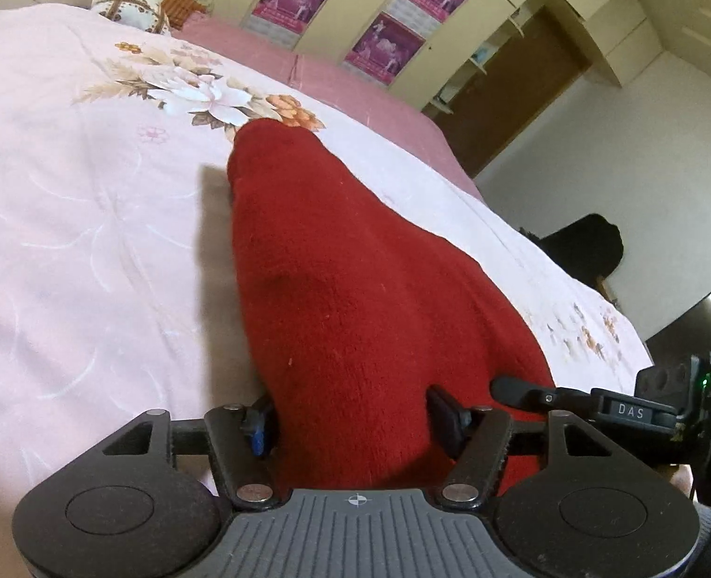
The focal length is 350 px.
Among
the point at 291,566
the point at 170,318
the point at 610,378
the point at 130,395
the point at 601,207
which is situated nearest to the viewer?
the point at 291,566

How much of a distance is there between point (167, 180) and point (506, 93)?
3436 mm

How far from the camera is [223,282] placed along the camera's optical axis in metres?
0.210

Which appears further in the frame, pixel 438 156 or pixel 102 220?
pixel 438 156

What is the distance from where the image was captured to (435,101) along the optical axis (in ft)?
8.450

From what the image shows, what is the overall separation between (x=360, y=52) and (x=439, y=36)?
0.575 m

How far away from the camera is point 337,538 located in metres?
0.051

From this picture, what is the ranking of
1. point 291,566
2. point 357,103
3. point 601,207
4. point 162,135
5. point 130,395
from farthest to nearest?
point 601,207 → point 357,103 → point 162,135 → point 130,395 → point 291,566

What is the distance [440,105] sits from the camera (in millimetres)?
2609

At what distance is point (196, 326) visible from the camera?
0.600 feet

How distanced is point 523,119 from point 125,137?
3674mm

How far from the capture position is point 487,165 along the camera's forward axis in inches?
135.59

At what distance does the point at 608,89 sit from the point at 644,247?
65.72 inches

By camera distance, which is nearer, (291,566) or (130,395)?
(291,566)

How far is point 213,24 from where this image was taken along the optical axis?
1.326 metres

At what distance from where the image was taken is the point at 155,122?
24.9 cm

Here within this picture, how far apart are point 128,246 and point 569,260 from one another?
8.821 ft

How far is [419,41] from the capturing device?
6.639ft

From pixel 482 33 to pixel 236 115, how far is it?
2.551m

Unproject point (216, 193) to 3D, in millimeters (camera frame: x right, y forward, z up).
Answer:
(-106, 249, 74)

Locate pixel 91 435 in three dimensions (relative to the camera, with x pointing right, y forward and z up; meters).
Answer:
(-0.120, 0.116, -0.063)

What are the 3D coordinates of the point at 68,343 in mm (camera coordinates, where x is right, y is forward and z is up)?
(-142, 130, -24)

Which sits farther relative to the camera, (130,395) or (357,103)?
(357,103)
